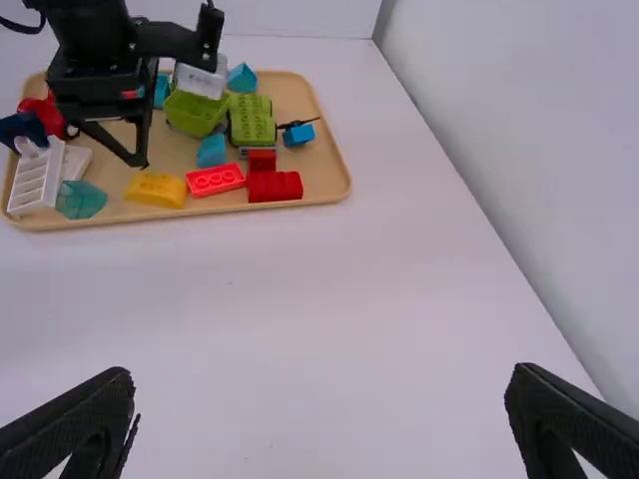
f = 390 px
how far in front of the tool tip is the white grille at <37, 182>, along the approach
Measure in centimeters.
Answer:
About 30.9 cm.
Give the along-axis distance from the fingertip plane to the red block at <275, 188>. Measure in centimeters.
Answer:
About 36.6 cm.
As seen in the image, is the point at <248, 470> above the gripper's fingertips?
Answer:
No.
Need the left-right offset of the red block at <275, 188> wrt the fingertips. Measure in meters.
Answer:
Left by 0.055 m.
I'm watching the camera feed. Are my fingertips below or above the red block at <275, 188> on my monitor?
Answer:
Below.
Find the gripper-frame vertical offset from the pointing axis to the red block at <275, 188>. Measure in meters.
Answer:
Down by 0.067 m.
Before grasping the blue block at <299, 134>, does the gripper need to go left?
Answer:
Yes.
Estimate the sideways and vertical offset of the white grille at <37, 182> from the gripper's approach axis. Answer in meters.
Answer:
Left by 0.289 m, down by 0.042 m.
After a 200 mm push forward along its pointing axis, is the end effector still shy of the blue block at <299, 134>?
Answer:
Yes.
